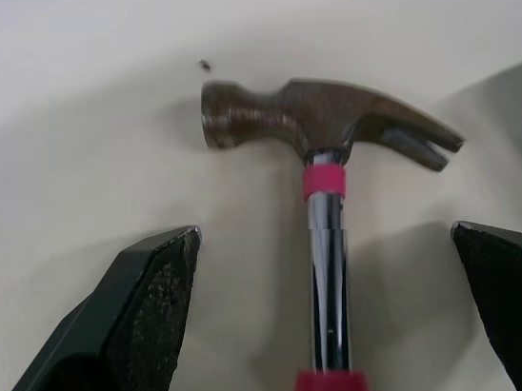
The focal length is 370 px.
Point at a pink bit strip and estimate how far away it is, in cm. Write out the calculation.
Pixel: (321, 178)
Edges: (303, 183), (345, 180)
Apparent size = sqrt((345 - 303)**2 + (183 - 180)**2) = 42 px
Physical size ~ 1.1 cm
Distance from the camera = focal length * physical size / apparent size = 370 * 1.1 / 42 = 9.7 cm
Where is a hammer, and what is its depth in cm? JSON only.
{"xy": [318, 116], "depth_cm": 10.9}
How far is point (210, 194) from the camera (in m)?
0.11
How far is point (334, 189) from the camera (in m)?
0.10
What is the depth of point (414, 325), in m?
0.10
